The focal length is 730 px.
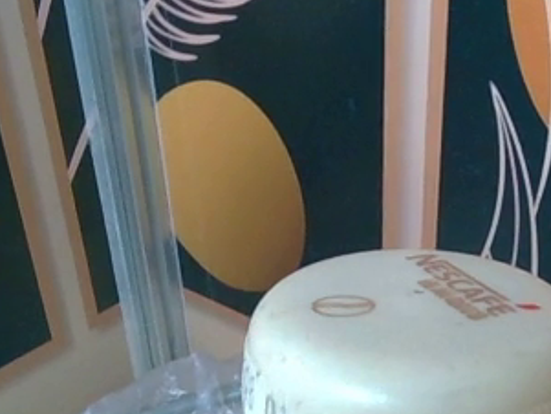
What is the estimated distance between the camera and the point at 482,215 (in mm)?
426

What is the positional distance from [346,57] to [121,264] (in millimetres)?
302

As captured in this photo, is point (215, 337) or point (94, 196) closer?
point (94, 196)

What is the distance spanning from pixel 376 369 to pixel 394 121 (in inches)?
15.55

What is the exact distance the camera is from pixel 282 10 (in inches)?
18.54

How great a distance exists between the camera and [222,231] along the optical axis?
0.602 metres

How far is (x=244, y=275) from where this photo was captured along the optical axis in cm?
60.6

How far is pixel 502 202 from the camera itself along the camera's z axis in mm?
412

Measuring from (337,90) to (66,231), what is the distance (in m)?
0.266

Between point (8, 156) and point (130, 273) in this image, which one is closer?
point (8, 156)

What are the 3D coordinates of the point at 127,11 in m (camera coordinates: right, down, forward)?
(-0.108, -0.144, 0.558)

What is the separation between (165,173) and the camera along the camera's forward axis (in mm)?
623

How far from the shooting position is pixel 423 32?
0.406 metres

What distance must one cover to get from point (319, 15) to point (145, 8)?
16.5cm

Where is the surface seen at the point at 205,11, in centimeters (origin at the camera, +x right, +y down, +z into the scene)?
(-4.7, -13.6, 51.9)

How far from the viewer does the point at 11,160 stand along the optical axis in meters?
0.558

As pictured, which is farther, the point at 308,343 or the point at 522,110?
the point at 522,110

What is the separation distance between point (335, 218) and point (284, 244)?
0.062 meters

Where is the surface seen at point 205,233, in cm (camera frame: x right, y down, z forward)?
(-5.6, 2.2, 61.8)

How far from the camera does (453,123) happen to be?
0.415m

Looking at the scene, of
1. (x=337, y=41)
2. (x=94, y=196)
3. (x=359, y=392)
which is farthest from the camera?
(x=94, y=196)

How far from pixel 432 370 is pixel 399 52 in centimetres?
38.3

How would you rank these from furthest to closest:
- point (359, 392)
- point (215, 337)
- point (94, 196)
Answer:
point (215, 337) → point (94, 196) → point (359, 392)
